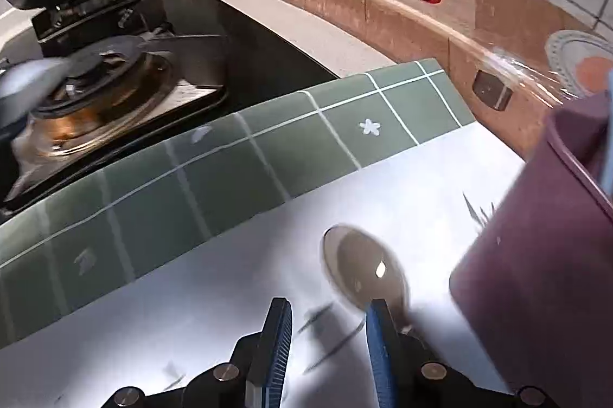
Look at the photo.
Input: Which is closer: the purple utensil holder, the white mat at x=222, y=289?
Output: The nearer one is the purple utensil holder.
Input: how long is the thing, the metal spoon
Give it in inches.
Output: Around 2.2 in long.
